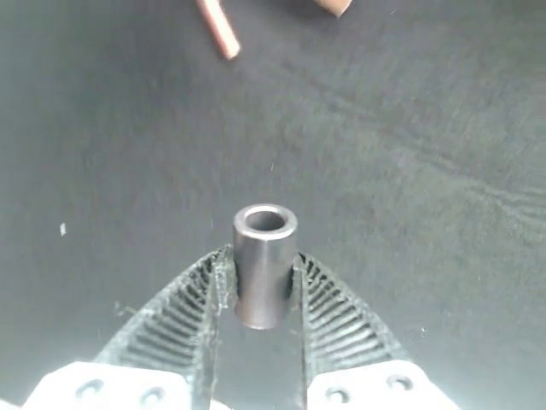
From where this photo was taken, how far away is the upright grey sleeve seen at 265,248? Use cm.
11.5 centimeters
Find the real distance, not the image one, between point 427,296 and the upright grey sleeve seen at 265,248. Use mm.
182 millimeters
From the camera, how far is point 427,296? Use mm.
255 millimeters
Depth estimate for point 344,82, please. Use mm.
245 millimeters
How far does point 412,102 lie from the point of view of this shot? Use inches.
9.8 inches
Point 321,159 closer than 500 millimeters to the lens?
Yes
